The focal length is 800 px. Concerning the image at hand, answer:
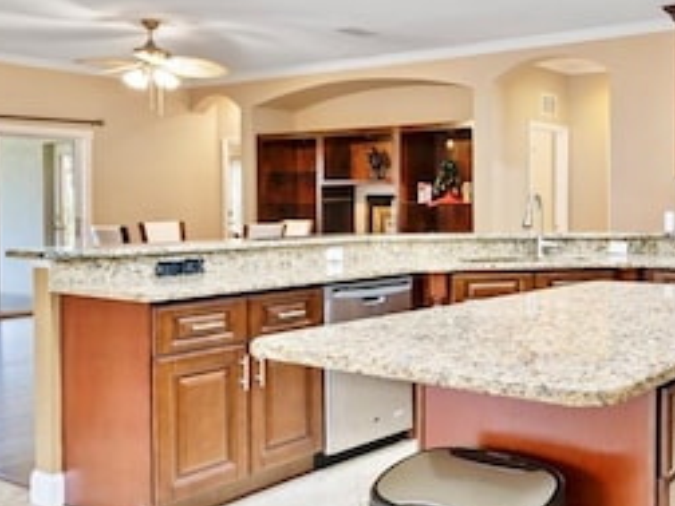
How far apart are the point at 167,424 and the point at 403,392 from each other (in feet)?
4.04

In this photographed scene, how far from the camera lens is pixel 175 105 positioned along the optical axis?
32.7 ft

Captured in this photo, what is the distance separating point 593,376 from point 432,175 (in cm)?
777

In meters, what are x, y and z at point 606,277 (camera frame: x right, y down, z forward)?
(1.49, 0.14, 4.25)

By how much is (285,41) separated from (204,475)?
16.8 ft

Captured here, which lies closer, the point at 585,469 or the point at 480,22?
the point at 585,469

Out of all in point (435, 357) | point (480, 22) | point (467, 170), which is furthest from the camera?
point (467, 170)

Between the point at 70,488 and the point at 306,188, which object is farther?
the point at 306,188

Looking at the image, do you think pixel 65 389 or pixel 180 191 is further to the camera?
pixel 180 191

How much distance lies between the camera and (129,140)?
9.68 meters

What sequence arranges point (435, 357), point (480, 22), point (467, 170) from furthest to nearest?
point (467, 170) → point (480, 22) → point (435, 357)

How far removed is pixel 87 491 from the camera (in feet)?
11.5

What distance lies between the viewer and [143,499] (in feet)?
10.6

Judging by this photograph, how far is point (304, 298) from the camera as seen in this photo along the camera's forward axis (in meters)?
3.63

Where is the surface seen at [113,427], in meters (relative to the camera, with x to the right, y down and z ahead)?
(-0.80, 0.64, 3.35)

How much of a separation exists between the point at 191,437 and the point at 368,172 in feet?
21.3

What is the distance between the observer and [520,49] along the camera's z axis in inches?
276

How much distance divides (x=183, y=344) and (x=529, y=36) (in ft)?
15.9

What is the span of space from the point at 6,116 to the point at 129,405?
6.41 metres

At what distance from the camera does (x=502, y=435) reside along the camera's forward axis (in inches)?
69.5

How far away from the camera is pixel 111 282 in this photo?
3410 millimetres

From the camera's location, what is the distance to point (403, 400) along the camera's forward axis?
404 cm

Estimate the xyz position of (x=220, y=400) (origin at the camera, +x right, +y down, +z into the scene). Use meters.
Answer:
(-0.42, 0.57, 3.40)
